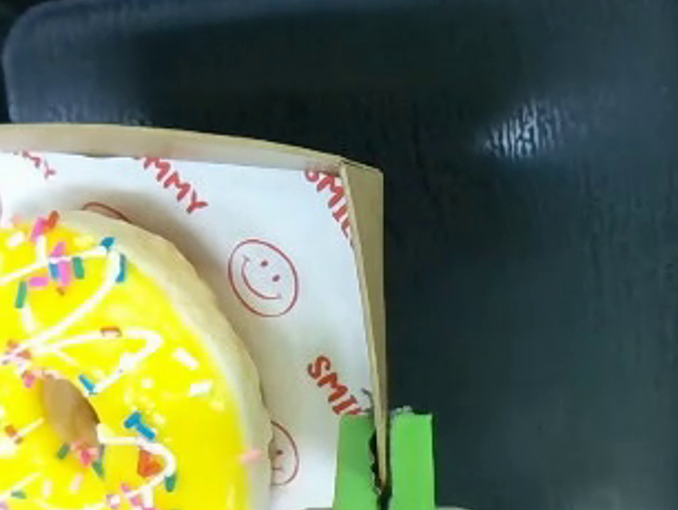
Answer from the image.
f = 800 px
Question: How much further from the camera does the point at column 313, row 45 appear to be than the point at column 322, row 417 in m? Answer in a sentence.
Answer: Seen from the camera, the point at column 313, row 45 lies further off than the point at column 322, row 417 by about 0.092 m.

Question: If you stretched a string from the point at column 286, row 29 straight to the point at column 72, row 45, how long would it be in m? Answer in a sentence.
Answer: The Euclidean distance from the point at column 286, row 29 to the point at column 72, row 45 measures 0.077 m.

Question: The point at column 581, row 362 — depth in m? Answer in a sentence.
Answer: From the lens, the point at column 581, row 362 is about 0.283 m away.

Question: Tell me how far into the scene the point at column 286, row 29 sits, measured from the camera. Use m. Answer in a sentence.
Answer: The depth of the point at column 286, row 29 is 0.257 m.

Question: What is the depth value of the point at column 72, row 45 in m? Answer in a sentence.
Answer: The distance between the camera and the point at column 72, row 45 comes out to 0.266 m.

Question: how far is it the point at column 581, row 362 to the point at column 546, row 508
Use m. Answer in a sentence.
Answer: The point at column 581, row 362 and the point at column 546, row 508 sit about 0.066 m from each other.

Question: Guess how far the point at column 670, row 143 is from the lens. Use m. Answer in a sentence.
Answer: Measured from the camera, the point at column 670, row 143 is 0.256 m away.

